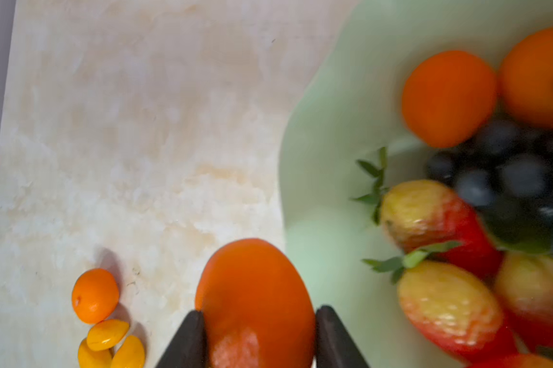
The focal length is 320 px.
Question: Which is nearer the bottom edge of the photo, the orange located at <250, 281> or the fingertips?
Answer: the fingertips

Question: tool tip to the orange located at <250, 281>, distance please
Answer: 1.4 cm

